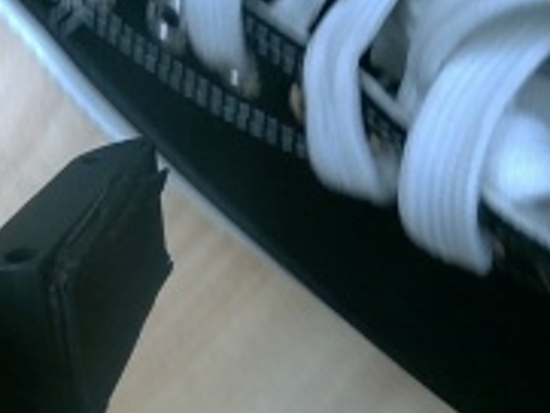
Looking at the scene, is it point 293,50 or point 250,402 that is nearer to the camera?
point 293,50

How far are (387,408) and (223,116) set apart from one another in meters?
0.09

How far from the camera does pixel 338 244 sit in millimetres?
129

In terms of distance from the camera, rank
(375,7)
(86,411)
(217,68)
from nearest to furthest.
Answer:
(86,411) → (375,7) → (217,68)

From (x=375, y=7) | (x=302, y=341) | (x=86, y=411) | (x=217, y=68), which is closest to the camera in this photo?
(x=86, y=411)

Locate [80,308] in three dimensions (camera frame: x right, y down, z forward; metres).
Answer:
(-0.022, 0.012, 0.079)

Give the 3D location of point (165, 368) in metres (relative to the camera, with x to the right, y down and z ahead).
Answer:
(-0.027, 0.041, 0.172)

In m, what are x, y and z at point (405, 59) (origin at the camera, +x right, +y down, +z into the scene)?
(0.023, -0.025, 0.112)

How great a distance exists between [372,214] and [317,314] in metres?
0.05

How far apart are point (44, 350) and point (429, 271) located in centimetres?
7.2

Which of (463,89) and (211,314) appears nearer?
(463,89)

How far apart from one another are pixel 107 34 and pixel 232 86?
2.5cm

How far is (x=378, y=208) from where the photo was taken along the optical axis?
0.402 ft

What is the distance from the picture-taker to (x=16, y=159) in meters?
0.17

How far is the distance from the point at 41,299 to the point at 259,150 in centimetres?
6.0

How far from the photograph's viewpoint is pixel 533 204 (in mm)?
98

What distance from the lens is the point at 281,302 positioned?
0.16 m

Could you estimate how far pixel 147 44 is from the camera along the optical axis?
125mm

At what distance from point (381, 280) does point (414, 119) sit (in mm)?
41

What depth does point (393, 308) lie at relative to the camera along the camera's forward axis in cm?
13.0

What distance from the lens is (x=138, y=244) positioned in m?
0.10

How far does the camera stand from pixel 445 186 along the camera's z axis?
0.10m
